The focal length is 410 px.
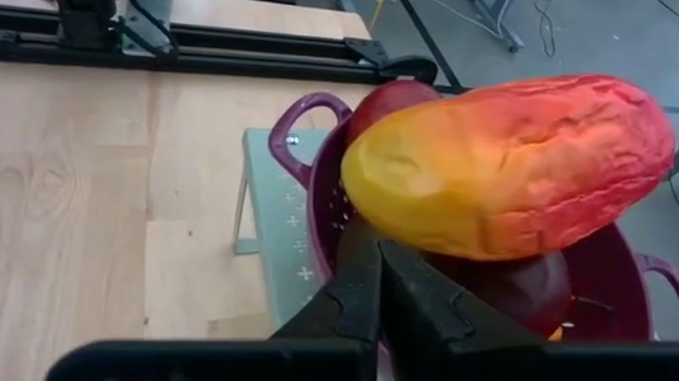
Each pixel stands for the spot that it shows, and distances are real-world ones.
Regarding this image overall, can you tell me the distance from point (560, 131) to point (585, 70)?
3.278 metres

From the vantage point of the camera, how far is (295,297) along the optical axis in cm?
20.5

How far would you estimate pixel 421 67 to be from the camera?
585 mm

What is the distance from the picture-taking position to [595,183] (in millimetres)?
116

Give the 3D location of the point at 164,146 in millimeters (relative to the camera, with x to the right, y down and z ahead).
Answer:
(-181, -45, 422)

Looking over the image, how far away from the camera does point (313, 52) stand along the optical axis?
57.0 cm

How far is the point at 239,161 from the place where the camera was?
17.25 inches

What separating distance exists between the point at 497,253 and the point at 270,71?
1.525 feet

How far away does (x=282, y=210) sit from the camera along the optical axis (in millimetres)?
235

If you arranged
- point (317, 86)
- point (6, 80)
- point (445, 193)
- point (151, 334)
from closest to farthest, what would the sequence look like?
point (445, 193) → point (151, 334) → point (6, 80) → point (317, 86)

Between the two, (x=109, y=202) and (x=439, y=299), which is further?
(x=109, y=202)

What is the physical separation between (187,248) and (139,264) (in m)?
0.041

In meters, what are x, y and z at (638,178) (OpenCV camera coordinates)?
(0.087, -0.004, 0.119)

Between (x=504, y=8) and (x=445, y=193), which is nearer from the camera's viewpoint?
(x=445, y=193)

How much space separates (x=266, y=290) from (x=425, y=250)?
0.110 metres

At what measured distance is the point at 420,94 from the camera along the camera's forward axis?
0.590ft

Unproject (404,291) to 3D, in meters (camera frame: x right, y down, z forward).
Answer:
(0.012, 0.019, 0.076)

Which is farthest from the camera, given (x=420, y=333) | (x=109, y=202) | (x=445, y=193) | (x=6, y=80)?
(x=6, y=80)

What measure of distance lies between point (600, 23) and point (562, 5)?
356 millimetres

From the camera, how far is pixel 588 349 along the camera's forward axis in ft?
0.113

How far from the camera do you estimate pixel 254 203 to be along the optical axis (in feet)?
0.774

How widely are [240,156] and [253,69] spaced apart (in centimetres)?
14.2
